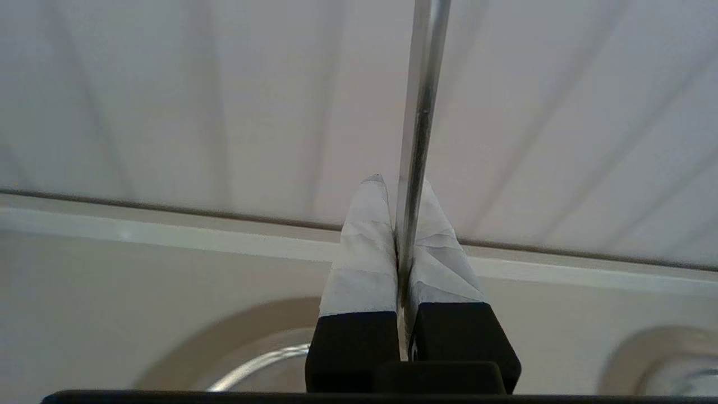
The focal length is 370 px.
Give the depth of the spot at pixel column 392, row 136 relative to the camera. (in mm) Digits only.
=> 282
Depth estimate for the spot at pixel column 272, row 386, please. (in mm) Digits only.
=> 277
what's the gap in depth from the spot at pixel column 155, row 384 to the spot at pixel column 520, row 344
(in mm) Digits only.
=> 82
